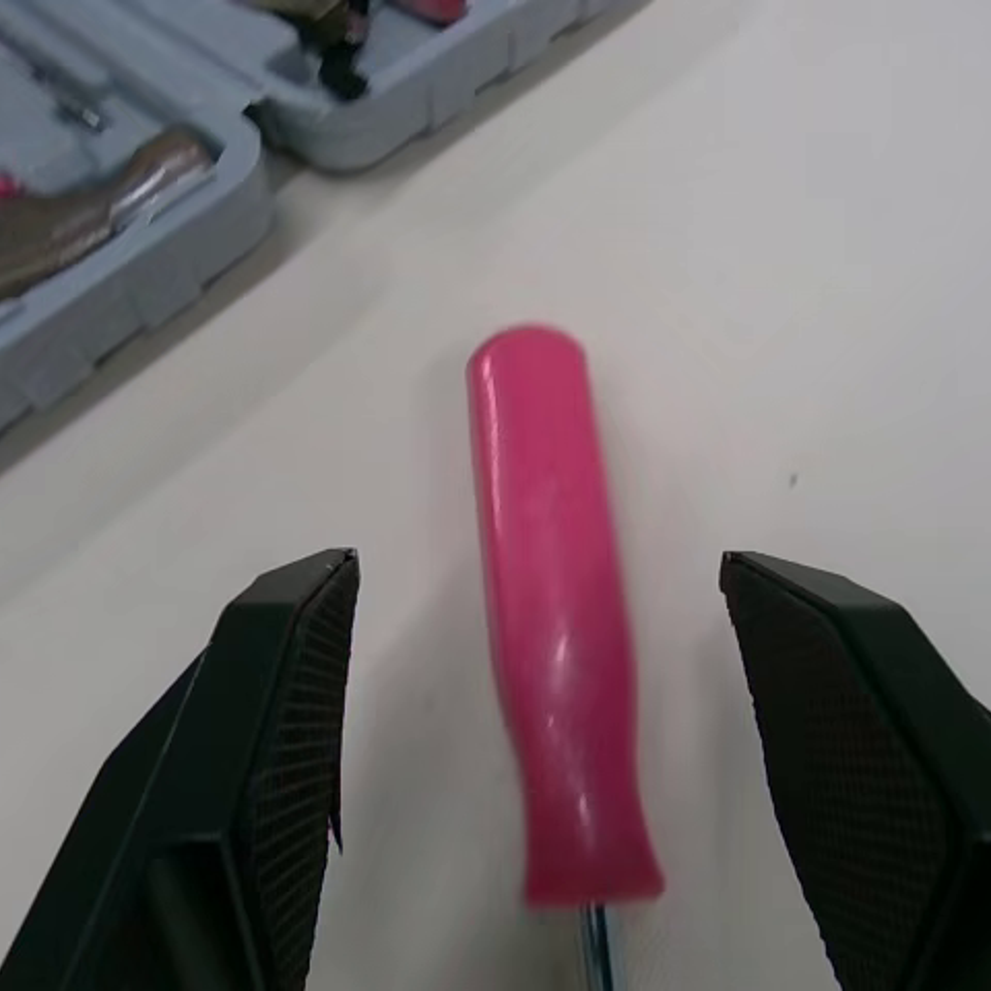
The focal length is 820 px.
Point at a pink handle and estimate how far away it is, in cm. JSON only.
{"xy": [558, 618], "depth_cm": 11.5}
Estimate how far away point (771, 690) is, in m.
0.094
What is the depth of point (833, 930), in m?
0.075
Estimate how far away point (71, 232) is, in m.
0.155
